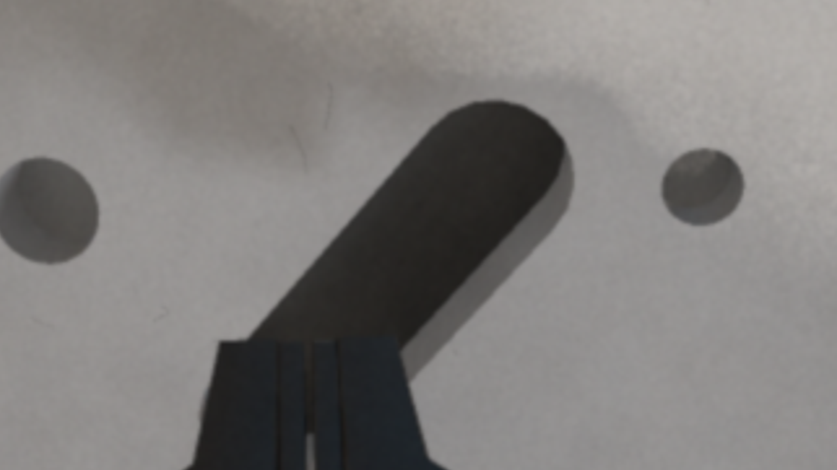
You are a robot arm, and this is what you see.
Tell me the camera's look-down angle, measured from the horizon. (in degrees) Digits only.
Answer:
73
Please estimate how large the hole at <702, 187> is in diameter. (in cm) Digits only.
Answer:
0.9
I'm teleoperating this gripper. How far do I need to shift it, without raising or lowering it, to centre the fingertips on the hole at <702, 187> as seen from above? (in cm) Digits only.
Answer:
4.4
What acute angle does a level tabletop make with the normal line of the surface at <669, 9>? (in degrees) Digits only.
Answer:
90
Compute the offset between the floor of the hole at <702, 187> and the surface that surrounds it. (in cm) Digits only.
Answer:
0.8
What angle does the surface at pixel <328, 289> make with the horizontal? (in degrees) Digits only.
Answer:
0
